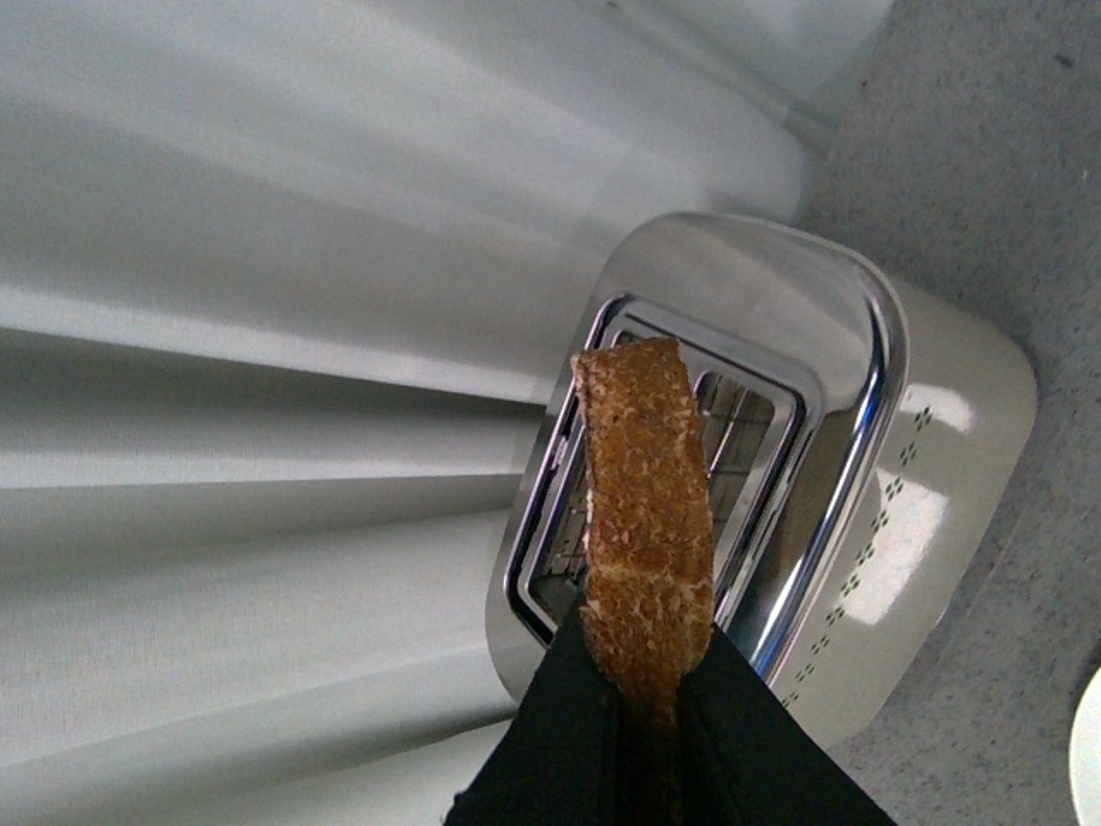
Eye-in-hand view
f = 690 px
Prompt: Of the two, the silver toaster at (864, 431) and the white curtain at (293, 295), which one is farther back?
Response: the white curtain

